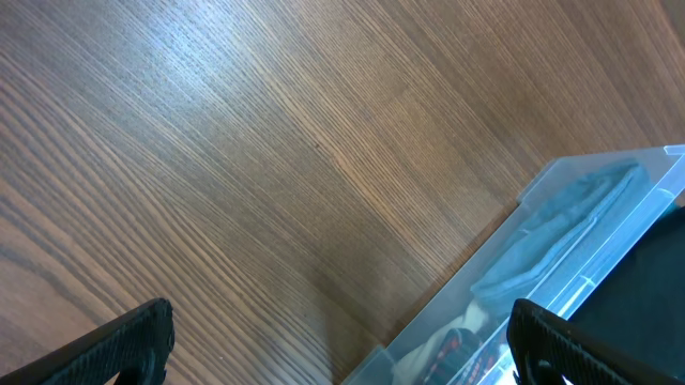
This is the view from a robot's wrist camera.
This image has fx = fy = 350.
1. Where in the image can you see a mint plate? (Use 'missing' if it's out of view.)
missing
